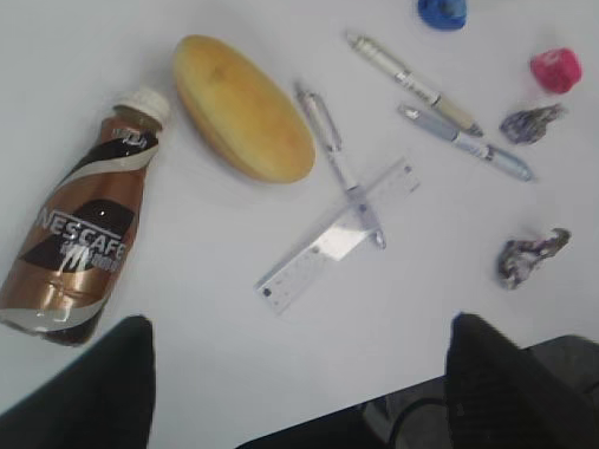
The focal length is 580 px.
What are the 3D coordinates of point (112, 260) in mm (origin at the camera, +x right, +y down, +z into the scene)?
(-110, 21, 343)

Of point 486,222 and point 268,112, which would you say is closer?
point 268,112

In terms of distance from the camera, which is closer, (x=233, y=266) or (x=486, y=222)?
(x=233, y=266)

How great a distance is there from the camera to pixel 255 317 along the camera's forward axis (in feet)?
1.390

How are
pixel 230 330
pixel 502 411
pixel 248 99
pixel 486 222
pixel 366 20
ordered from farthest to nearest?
pixel 486 222
pixel 366 20
pixel 230 330
pixel 248 99
pixel 502 411

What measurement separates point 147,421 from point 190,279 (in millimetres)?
296

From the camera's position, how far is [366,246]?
18.06 inches

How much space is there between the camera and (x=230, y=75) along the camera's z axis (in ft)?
1.184

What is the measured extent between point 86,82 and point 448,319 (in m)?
0.332

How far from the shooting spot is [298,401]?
43.4cm

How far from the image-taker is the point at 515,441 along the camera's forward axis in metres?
0.090

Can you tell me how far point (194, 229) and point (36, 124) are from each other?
4.85 inches

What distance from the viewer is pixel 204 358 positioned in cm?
40.9

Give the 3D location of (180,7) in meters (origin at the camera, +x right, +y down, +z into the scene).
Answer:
(-0.086, -0.156, 0.413)

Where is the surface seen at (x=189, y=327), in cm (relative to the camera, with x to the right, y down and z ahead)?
(-7.6, 7.2, 40.6)

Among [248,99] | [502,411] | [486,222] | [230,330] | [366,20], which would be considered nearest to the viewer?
[502,411]

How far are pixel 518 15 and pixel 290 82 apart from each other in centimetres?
23.8

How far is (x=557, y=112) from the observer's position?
0.496 m

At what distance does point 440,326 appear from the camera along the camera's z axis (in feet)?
1.577

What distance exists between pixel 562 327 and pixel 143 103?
1.337 feet

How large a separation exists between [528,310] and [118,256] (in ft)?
1.164

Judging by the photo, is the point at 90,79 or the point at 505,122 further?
the point at 505,122

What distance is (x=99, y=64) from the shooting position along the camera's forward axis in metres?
0.390
